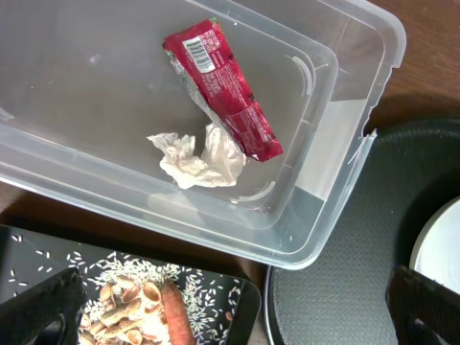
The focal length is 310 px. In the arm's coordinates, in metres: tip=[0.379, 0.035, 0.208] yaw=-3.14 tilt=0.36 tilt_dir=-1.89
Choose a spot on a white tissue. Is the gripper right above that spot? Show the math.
White tissue: pixel (211, 172)
Going straight down, the gripper lands at: (212, 187)
Gap right in the picture ~ -0.002 m
Gap up in the picture ~ 0.014 m
Picture right, in the arm's axes = (cos(yaw), sin(yaw)) = (cos(-3.14), sin(-3.14)) = (-1.000, -0.002)
Picture up, in the arm's axes = (-sin(yaw), cos(yaw)) = (0.002, -1.000)
Move = gap right * picture right + gap up * picture up = -0.002 * (-1.000, -0.002) + 0.014 * (0.002, -1.000) = (0.002, -0.014) m
Goal = tip + move = (0.379, 0.035) + (0.002, -0.014) = (0.381, 0.021) m
Distance to move = sqrt(0.002**2 + (-0.014)**2) = 0.014 m
Lined up (within 0.02 m)? 0.014 < 0.02, so yes
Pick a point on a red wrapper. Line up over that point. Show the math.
Red wrapper: pixel (197, 49)
Going straight down, the gripper lands at: (212, 187)
Gap right in the picture ~ -0.014 m
Gap up in the picture ~ 0.120 m
Picture right, in the arm's axes = (cos(yaw), sin(yaw)) = (cos(-3.14), sin(-3.14)) = (-1.000, -0.002)
Picture up, in the arm's axes = (-sin(yaw), cos(yaw)) = (0.002, -1.000)
Move = gap right * picture right + gap up * picture up = -0.014 * (-1.000, -0.002) + 0.120 * (0.002, -1.000) = (0.014, -0.120) m
Goal = tip + move = (0.379, 0.035) + (0.014, -0.120) = (0.393, -0.085) m
Distance to move = sqrt(0.014**2 + (-0.120)**2) = 0.121 m
Already lined up (within 0.02 m)? 0.121 >= 0.02, so no
